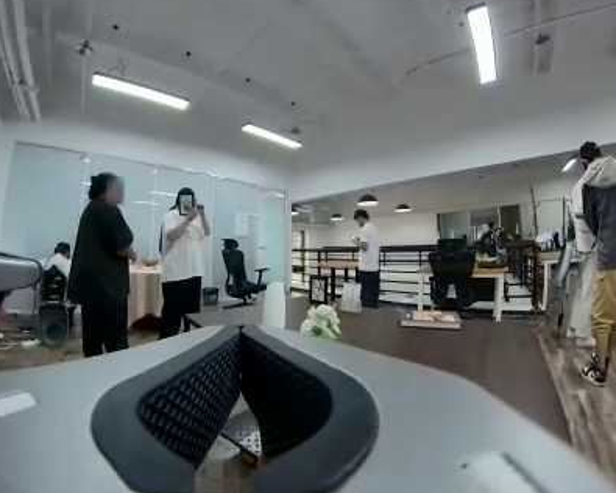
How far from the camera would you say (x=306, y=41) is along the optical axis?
2418 millimetres

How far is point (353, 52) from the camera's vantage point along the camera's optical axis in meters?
2.68

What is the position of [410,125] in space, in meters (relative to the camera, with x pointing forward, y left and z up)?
(3.728, -1.846, 1.961)

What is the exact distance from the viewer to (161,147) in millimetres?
3065

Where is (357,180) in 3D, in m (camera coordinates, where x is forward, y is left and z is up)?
(4.393, -0.962, 1.208)

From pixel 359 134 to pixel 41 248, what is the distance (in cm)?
553.6

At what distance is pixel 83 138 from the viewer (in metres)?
2.11

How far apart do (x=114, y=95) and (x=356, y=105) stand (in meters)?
4.23

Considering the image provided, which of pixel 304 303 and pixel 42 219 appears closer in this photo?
pixel 304 303

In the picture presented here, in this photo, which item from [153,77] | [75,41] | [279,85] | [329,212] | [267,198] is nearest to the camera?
[75,41]

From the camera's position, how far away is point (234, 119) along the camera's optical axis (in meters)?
3.85

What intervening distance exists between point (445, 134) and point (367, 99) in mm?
1460

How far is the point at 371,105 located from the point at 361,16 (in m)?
2.01

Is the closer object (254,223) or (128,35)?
(128,35)

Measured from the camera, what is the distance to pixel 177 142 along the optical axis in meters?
3.26

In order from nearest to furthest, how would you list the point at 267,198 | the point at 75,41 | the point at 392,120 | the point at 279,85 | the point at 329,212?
the point at 75,41, the point at 279,85, the point at 392,120, the point at 267,198, the point at 329,212

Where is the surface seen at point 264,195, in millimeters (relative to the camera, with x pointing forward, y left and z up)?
(4805, 892, 1054)

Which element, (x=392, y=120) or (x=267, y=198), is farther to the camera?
(x=267, y=198)

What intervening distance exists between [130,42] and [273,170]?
3670 mm

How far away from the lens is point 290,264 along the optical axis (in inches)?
212.53

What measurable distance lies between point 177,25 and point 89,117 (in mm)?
1904

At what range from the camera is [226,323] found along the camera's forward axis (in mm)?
924

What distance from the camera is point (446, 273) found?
2.54 m
